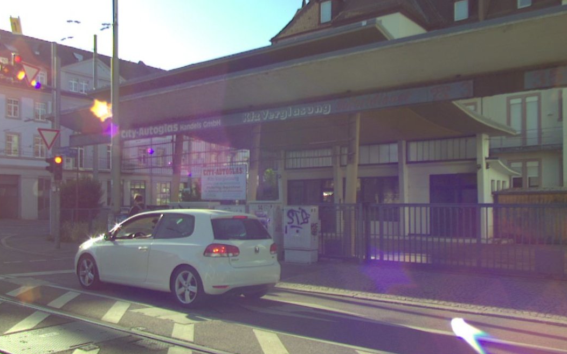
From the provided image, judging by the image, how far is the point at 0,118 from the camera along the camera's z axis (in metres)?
51.3

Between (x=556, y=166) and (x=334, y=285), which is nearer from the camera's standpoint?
(x=334, y=285)

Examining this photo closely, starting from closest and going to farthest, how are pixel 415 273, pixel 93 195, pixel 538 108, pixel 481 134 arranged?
pixel 415 273
pixel 481 134
pixel 93 195
pixel 538 108

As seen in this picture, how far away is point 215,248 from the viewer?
772 centimetres

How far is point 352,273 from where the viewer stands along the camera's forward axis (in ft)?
38.5

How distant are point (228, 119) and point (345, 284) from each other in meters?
7.36

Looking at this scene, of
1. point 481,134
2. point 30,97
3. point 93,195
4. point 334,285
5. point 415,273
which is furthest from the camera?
point 30,97

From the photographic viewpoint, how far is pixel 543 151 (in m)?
34.4

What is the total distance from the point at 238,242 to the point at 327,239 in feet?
20.1

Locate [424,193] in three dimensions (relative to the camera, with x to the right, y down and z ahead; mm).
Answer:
(6113, 730, 24338)

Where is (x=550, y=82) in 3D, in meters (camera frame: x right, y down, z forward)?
(5.25, -1.83, 11.38)

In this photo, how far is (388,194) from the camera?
27.9m

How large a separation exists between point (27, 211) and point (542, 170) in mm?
46200

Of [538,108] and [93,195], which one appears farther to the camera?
[538,108]

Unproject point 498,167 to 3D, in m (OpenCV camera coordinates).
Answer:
(8.80, -0.36, 23.33)

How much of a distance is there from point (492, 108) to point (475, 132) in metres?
15.5

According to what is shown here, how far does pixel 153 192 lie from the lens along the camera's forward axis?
6744 centimetres

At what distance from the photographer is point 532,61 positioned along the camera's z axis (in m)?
11.6

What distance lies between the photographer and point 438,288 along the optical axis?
992cm

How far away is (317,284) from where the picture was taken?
34.8 ft

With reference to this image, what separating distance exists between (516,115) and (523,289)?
2835 cm

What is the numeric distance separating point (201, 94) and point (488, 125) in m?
10.7

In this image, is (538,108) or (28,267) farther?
(538,108)
